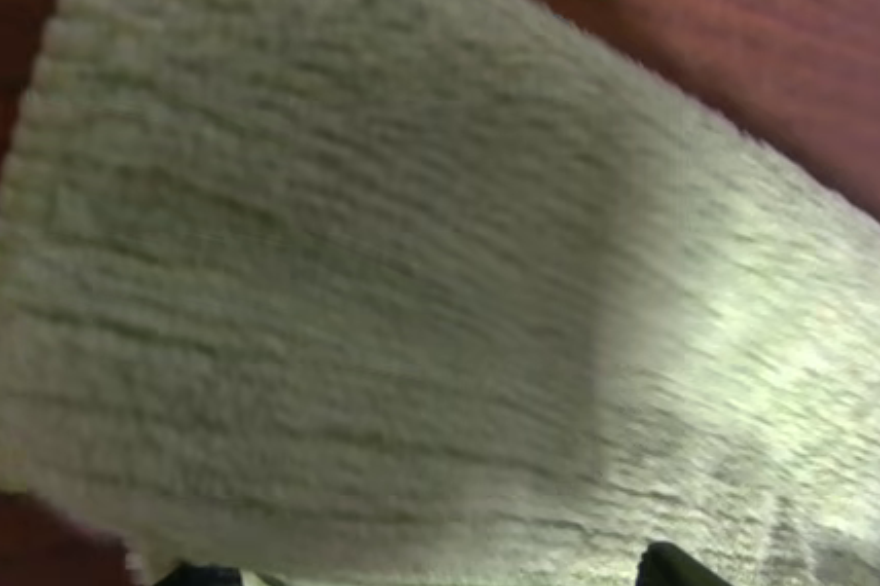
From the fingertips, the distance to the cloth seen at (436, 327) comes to 37 mm.
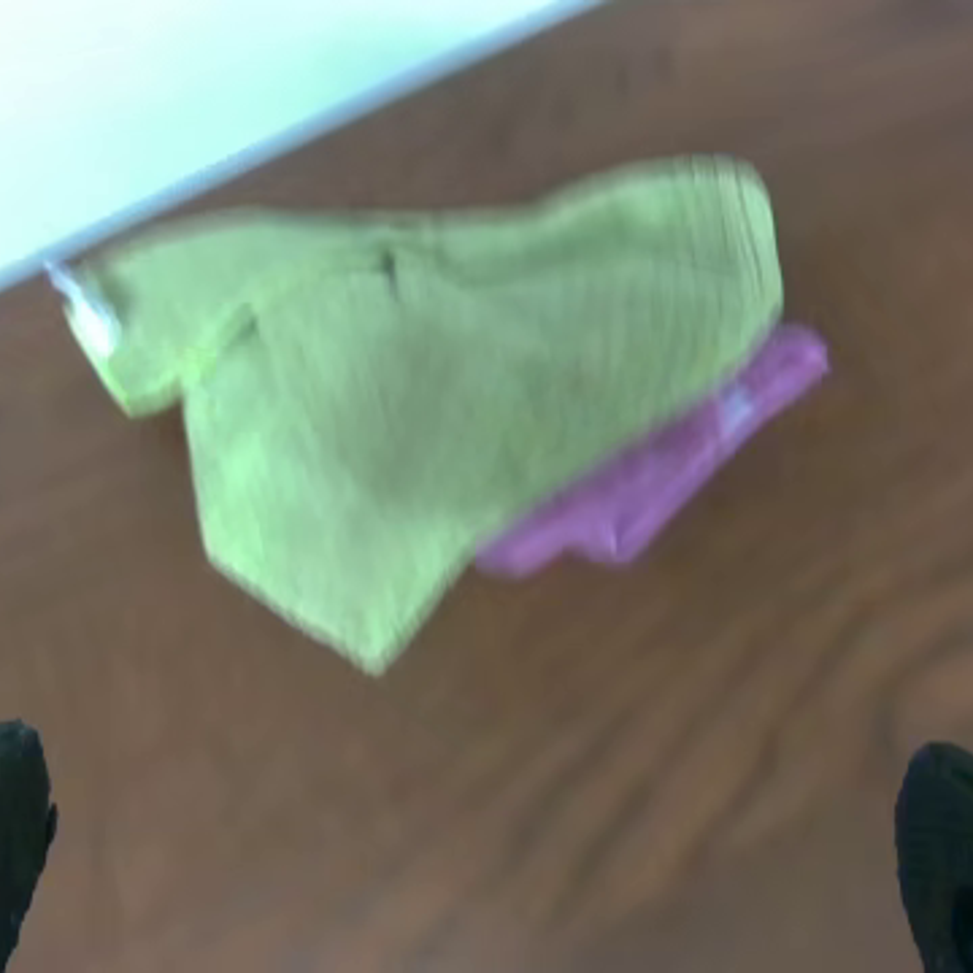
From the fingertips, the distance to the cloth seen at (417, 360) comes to 217 mm.
